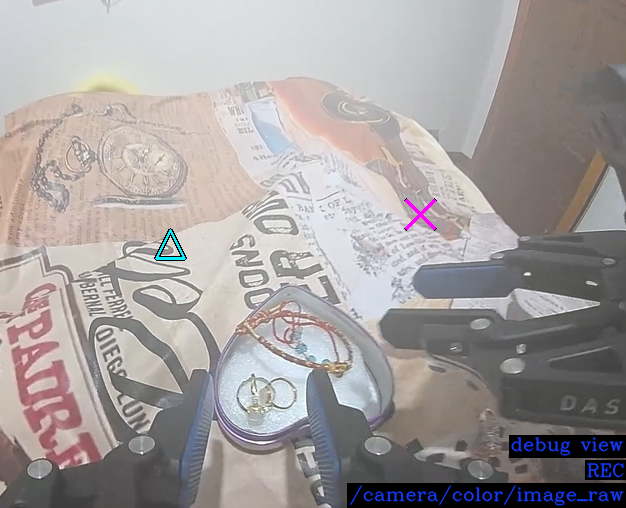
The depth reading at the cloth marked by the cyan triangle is 324mm.
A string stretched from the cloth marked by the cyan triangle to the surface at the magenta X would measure 306mm.
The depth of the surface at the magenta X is 437mm.
